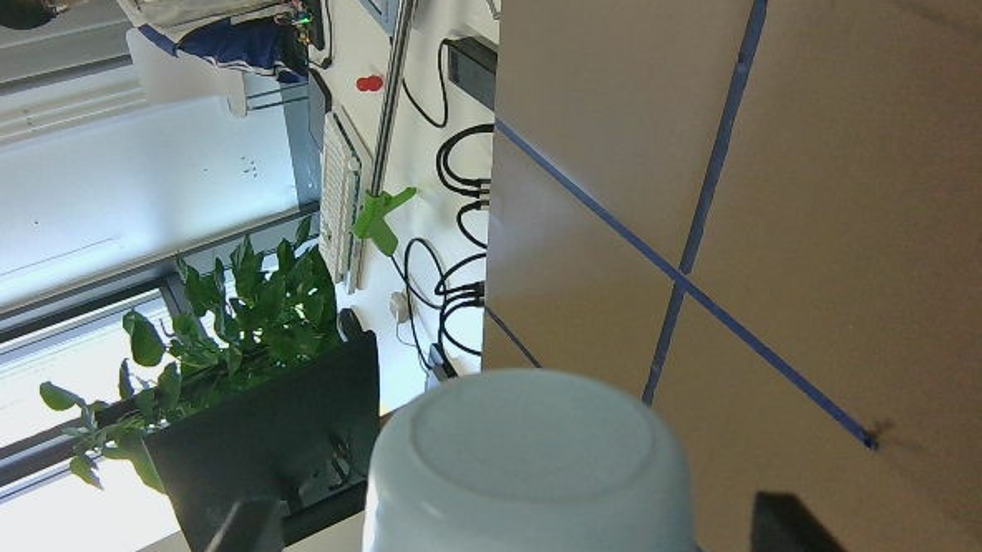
Straight-line range from the fingertips to the white IKEA cup: 4 cm.
